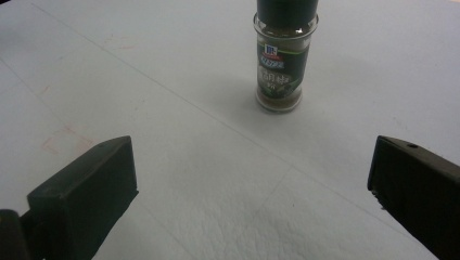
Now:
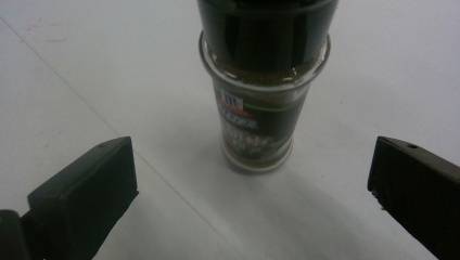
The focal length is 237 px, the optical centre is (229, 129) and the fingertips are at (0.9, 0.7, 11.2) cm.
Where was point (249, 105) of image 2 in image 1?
[280, 50]
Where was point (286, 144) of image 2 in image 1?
[299, 89]
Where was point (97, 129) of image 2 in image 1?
[169, 97]
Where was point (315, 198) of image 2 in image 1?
[319, 124]
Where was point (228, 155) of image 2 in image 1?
[260, 102]
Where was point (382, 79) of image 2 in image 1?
[358, 57]
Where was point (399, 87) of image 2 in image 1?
[371, 61]
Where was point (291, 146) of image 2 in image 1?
[301, 95]
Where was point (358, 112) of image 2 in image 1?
[343, 76]
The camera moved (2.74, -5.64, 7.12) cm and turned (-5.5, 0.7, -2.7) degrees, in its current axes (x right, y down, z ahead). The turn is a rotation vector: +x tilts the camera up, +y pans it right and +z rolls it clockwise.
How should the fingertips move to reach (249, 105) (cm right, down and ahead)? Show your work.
Match in image 1: (280, 50)
Lens distortion: small
Without the rotation = (280, 50) rotated by (5.5, -0.7, 2.7) degrees = (283, 27)
Parallax in y = 27 - 105 = -78 px
Pixels from centre = 27 - 129 = -102 px
Depth = (focal length * move down - pixels from centre * move ahead) / parallax = (237 * (-5.64) - (-102) * 7.12) / (-78) = (-1336.68 - (-726.24)) / (-78) = -610.44 / (-78) = 7.8 cm
Right of the camera = (x - centre x) * depth / focal length = (249 - 229) * 7.8 / 237 = 0.7 cm
Down from the camera = (y - centre y) * depth / focal length = (105 - 129) * 7.8 / 237 = -0.8 cm
Offset = (right, down, depth) - fingertips = (0.7, -0.8, 7.8) - (0.9, 0.7, 11.2) = (-0.2, -1.5, -3.4) cm
Is that point where the fingertips would close? no
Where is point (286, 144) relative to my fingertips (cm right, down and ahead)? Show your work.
Match in image 1: (299, 89)
Lens distortion: small
Without the rotation = (299, 89) rotated by (5.5, -0.7, 2.7) degrees = (300, 69)
Parallax in y = 69 - 144 = -75 px
Pixels from centre = 69 - 129 = -60 px
Depth = (focal length * move down - pixels from centre * move ahead) / parallax = (237 * (-5.64) - (-60) * 7.12) / (-75) = (-1336.68 - (-427.2)) / (-75) = -909.48 / (-75) = 12.1 cm
Right of the camera = (x - centre x) * depth / focal length = (286 - 229) * 12.1 / 237 = 2.9 cm
Down from the camera = (y - centre y) * depth / focal length = (144 - 129) * 12.1 / 237 = 0.8 cm
Offset = (right, down, depth) - fingertips = (2.9, 0.8, 12.1) - (0.9, 0.7, 11.2) = (2.0, 0.1, 0.9) cm
Is that point where the fingertips would close? maybe
